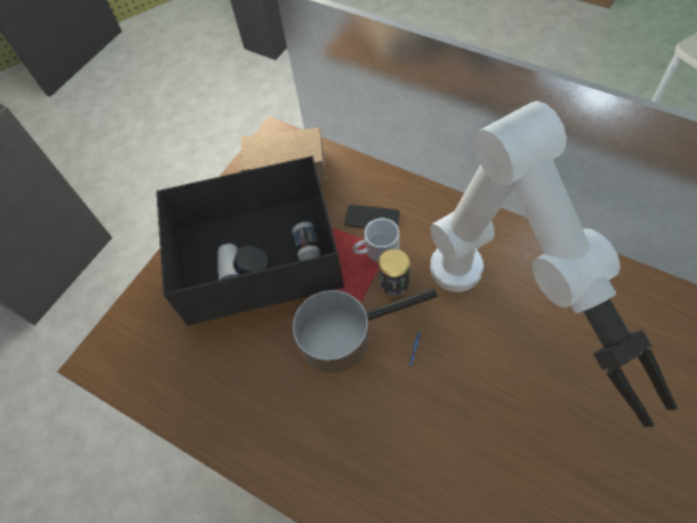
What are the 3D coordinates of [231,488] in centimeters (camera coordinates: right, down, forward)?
(-38.7, 75.3, 195.6)

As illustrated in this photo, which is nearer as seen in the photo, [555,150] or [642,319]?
[555,150]

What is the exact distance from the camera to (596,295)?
0.967 meters

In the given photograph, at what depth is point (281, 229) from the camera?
61.73 inches

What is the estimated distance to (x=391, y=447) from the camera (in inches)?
49.94

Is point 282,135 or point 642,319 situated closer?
point 642,319

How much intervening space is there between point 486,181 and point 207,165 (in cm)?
189.2

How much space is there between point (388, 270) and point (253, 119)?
1.676 m

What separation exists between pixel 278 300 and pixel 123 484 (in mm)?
1031

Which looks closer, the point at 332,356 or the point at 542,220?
the point at 542,220

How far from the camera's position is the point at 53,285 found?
2.311m

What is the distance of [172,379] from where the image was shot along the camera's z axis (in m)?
1.388

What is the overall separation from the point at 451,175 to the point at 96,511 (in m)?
1.601

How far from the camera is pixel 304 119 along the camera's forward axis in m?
1.999

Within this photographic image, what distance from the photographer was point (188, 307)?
1375mm

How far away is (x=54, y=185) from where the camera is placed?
2.115m

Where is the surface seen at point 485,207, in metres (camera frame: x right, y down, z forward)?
(0.260, -0.103, 1.091)
